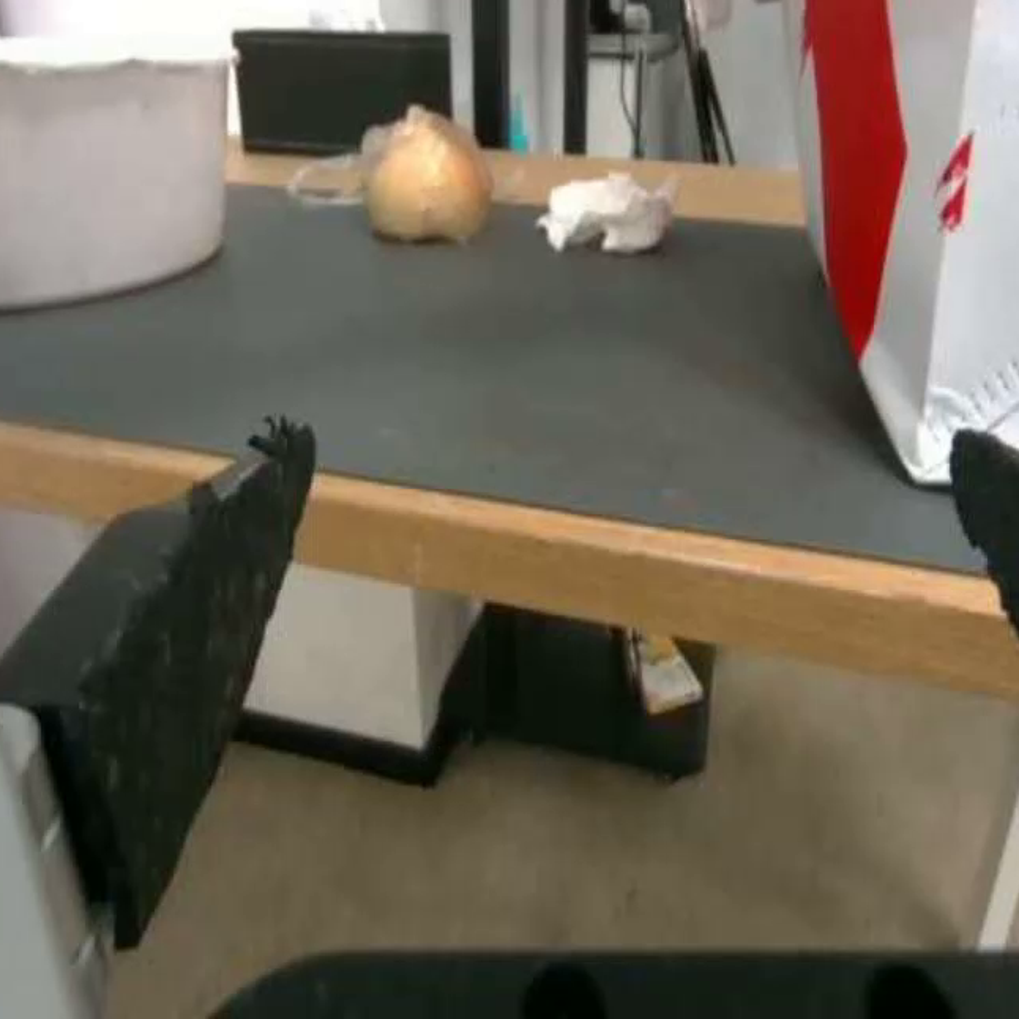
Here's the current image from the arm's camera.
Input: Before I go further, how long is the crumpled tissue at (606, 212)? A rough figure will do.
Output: 9 cm
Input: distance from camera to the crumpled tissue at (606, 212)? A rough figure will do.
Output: 52 cm
